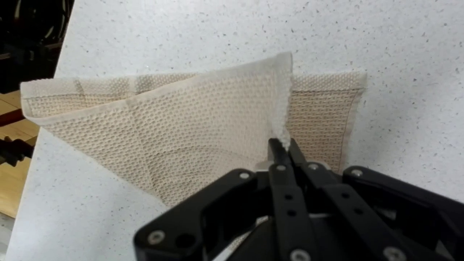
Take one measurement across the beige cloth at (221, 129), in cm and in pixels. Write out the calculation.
Actual size ≈ 28.9 cm
Opposite edges: (73, 146), (353, 115)
Size in pixels = √((353 - 73)² + (146 - 115)²) = 282 px
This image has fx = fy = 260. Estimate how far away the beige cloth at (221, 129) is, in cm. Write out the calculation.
Distance = focal length × actual size / size in pixels = 260 × 28.9 / 282 = 26.6 cm
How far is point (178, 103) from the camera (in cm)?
26.7
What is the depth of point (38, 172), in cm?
32.3
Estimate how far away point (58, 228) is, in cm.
35.5
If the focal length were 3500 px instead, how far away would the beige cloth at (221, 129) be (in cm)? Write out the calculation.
Distance = focal length × actual size / size in pixels = 3500 × 28.9 / 282 = 358.7 cm
